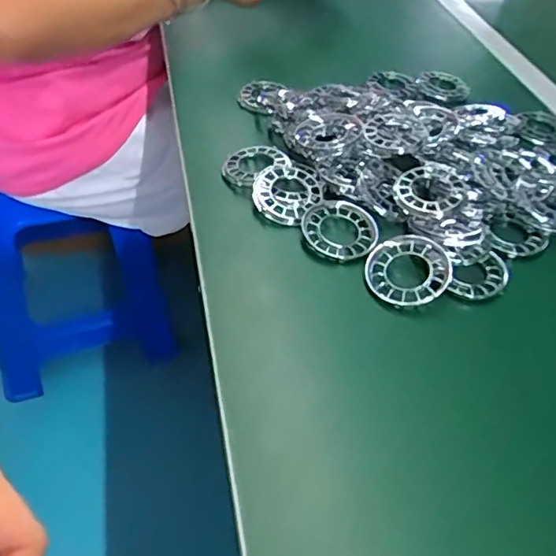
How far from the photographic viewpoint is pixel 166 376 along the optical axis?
3.911 ft

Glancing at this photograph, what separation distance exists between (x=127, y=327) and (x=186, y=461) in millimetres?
305

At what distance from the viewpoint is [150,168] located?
2.686ft

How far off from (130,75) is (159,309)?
1.766 ft

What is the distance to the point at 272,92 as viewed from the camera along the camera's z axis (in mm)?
578

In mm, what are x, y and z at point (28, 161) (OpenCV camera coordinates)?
(-345, -161, 777)

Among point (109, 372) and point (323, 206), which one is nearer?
point (323, 206)

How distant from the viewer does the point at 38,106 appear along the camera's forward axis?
2.406 feet

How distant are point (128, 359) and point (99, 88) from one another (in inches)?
24.38

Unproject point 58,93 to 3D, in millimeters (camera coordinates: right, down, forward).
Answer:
(-287, -242, 736)

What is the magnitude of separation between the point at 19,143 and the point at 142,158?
163 mm

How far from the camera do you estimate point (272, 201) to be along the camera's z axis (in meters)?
0.450

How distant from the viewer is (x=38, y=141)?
0.755 m

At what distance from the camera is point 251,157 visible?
1.645 ft

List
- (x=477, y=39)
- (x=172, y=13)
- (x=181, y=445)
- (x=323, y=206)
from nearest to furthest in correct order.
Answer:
(x=323, y=206) → (x=172, y=13) → (x=477, y=39) → (x=181, y=445)

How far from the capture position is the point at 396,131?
512mm

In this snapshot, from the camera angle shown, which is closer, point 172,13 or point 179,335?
point 172,13

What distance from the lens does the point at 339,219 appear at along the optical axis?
0.448 metres

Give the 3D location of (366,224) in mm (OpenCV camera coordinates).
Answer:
(70, -42, 444)

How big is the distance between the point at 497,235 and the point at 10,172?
0.662m

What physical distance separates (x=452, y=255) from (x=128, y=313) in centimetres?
90.7

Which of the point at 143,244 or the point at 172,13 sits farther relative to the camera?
the point at 143,244

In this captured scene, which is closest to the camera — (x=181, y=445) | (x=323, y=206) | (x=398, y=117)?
(x=323, y=206)
